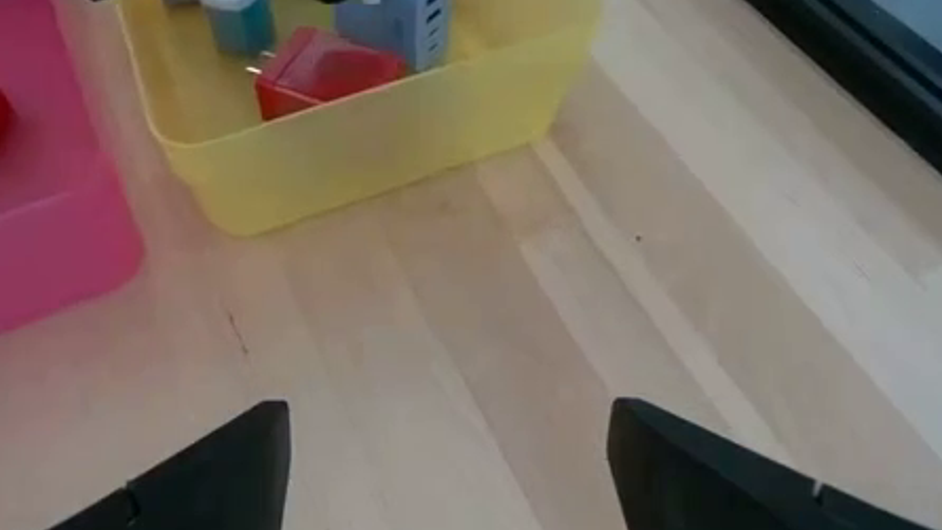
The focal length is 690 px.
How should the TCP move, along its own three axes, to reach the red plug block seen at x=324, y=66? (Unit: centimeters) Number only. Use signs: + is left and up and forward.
4.3, 5.2, 24.2
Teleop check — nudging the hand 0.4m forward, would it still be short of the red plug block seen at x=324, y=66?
No
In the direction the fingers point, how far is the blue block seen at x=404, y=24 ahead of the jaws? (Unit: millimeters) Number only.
261
